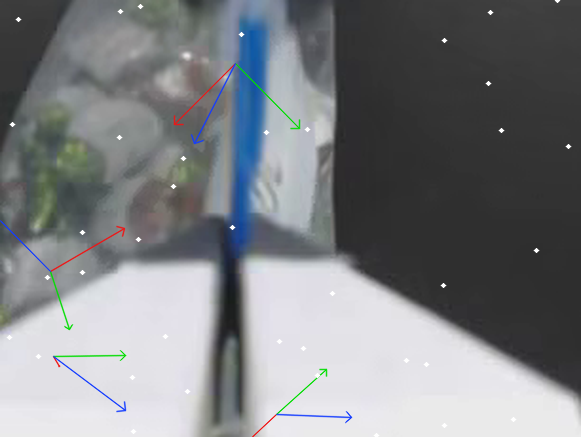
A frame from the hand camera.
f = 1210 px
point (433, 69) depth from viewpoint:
35.2 cm
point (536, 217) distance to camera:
32.7 cm
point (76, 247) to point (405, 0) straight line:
14.8 cm
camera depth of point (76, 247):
26.5 cm
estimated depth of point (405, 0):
36.6 cm
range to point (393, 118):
33.9 cm
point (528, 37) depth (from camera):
36.6 cm
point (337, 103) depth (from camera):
33.9 cm
